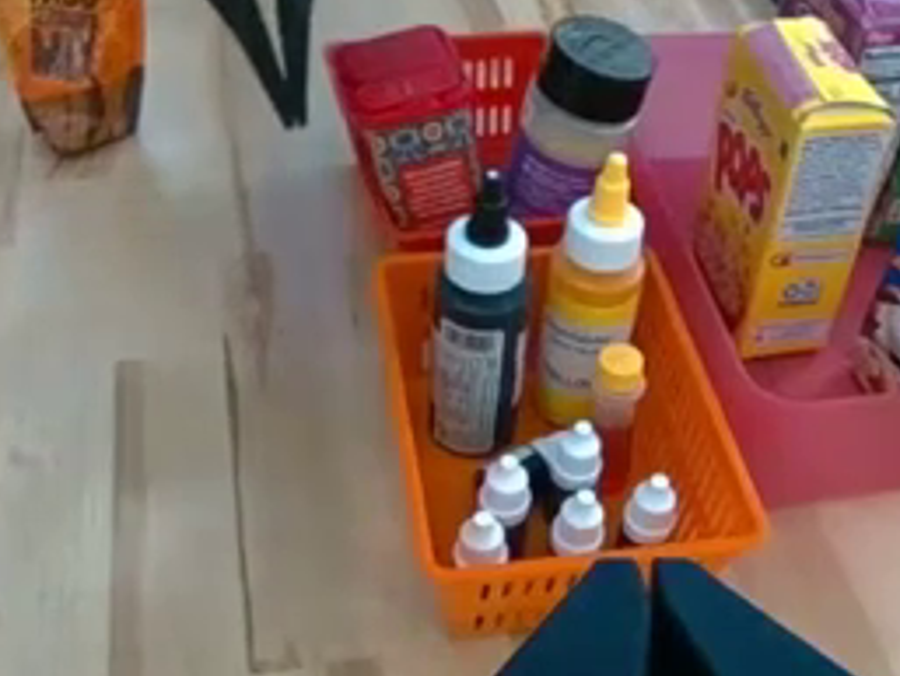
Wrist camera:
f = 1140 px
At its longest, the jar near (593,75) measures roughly 81 millimeters.
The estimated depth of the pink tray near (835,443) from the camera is 422 millimeters.
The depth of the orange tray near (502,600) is 372 millimeters.
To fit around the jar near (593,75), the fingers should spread 43 millimeters.
